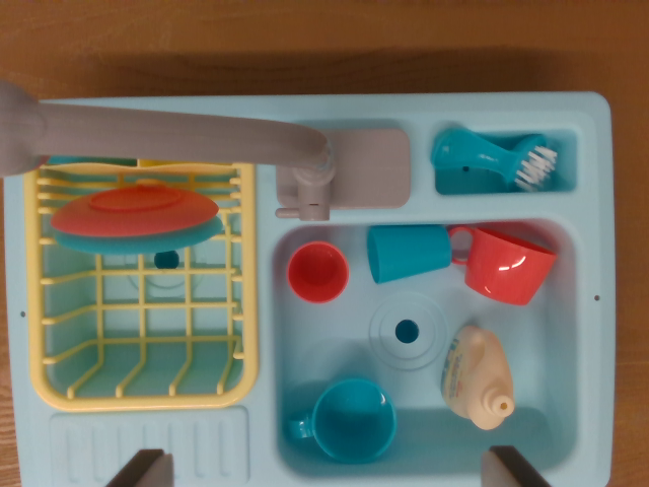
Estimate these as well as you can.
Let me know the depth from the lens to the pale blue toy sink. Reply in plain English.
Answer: I'd estimate 16.2 in.
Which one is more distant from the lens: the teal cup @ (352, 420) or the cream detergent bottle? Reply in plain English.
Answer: It's the teal cup.
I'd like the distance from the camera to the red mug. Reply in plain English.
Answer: About 16.3 in from the camera.
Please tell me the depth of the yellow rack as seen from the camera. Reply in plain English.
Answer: 15.3 in from the camera.
